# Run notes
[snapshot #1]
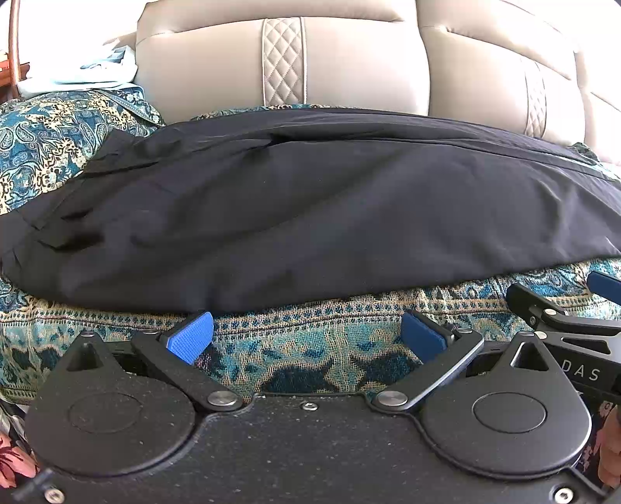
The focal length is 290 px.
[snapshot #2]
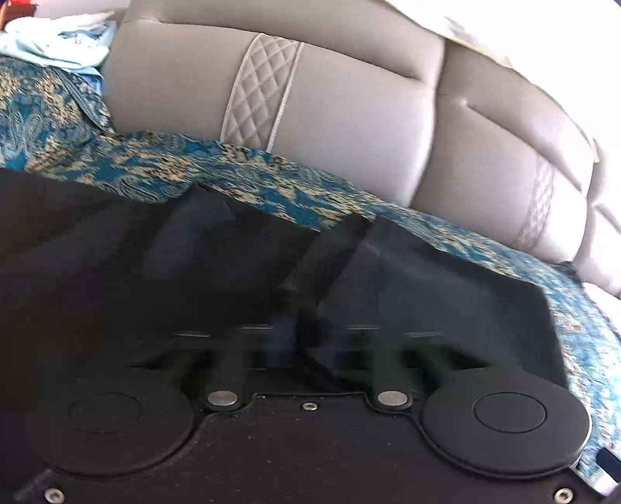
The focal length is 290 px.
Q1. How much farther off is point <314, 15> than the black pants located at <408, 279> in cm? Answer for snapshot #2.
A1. ~20.7 cm

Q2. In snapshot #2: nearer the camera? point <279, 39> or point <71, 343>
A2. Point <71, 343>

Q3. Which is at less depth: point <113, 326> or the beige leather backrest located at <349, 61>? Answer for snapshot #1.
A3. Point <113, 326>

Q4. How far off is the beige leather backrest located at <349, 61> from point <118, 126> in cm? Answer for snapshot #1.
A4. ~47.0 cm

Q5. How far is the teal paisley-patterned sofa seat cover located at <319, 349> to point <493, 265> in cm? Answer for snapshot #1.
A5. ~13.0 cm

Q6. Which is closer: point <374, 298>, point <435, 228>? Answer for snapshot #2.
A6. Point <374, 298>

